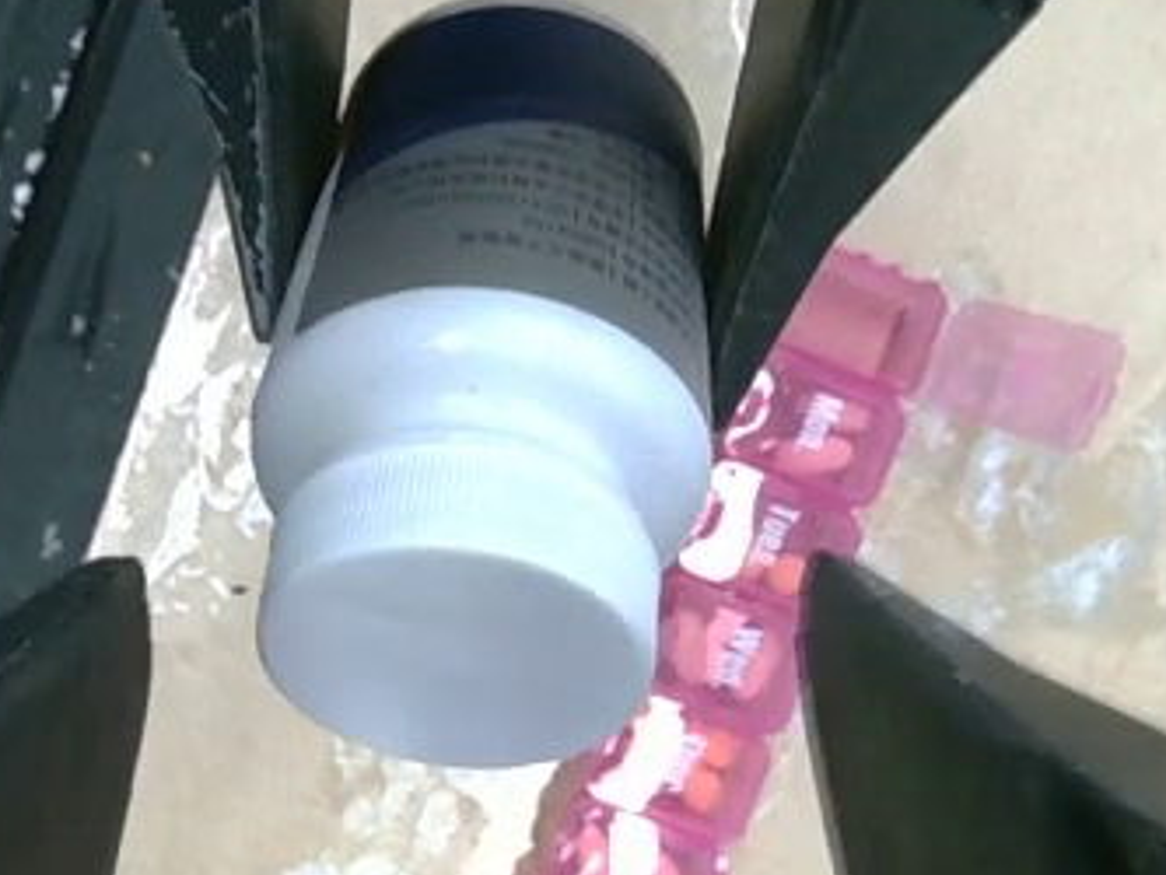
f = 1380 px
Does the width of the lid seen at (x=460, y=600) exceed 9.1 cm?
no
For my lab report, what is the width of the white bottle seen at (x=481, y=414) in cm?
4.5
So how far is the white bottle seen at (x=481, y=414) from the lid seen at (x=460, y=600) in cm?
1.8
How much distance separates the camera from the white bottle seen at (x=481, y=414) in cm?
13.0
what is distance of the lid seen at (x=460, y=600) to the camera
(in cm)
12.6
